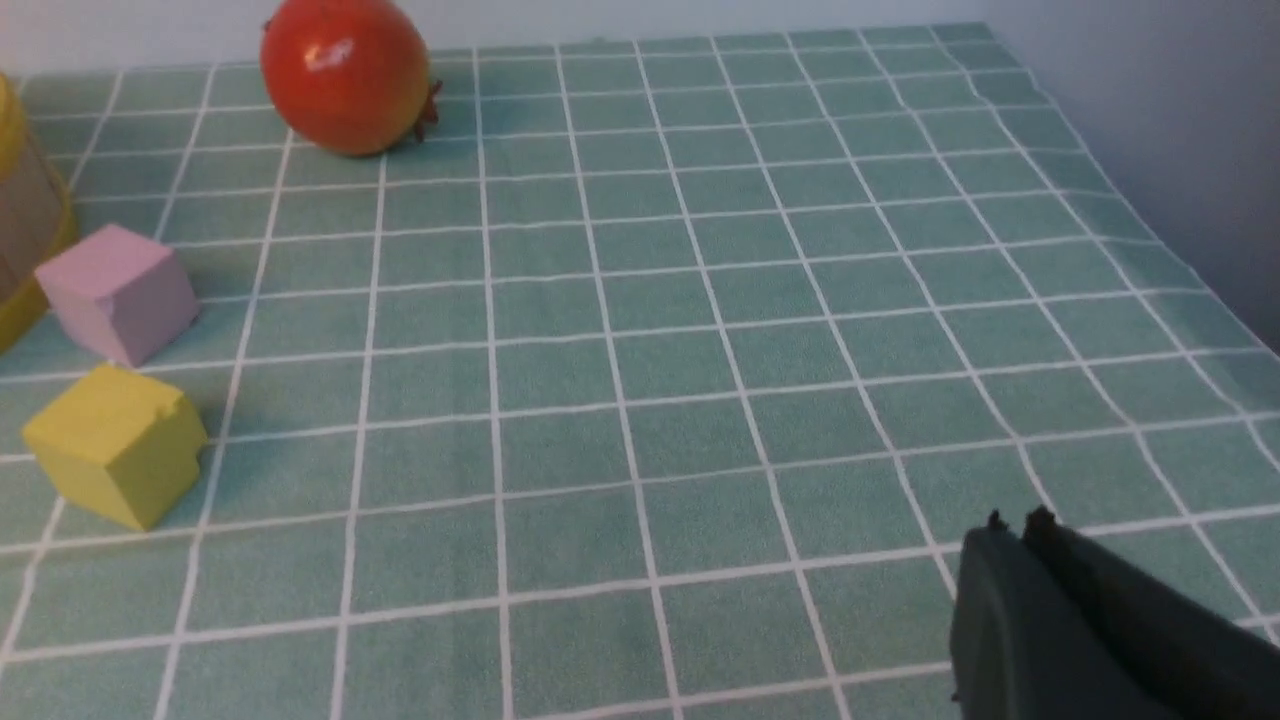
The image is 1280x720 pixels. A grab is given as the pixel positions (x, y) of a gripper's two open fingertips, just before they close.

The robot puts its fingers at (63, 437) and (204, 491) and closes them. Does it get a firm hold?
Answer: Yes

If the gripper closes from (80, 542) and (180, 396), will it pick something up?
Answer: Yes

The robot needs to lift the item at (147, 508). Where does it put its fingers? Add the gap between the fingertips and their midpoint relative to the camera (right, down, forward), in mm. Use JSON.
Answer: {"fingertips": [[19, 533], [177, 384]], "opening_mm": 72, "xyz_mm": [-184, 29, 311]}

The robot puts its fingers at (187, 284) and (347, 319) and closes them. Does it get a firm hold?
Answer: No

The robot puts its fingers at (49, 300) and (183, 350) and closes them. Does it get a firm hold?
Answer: Yes

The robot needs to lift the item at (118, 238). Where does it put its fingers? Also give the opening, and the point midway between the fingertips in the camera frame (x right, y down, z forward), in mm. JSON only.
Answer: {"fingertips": [[85, 390], [191, 254]], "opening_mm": 81, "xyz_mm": [-197, -21, 359]}

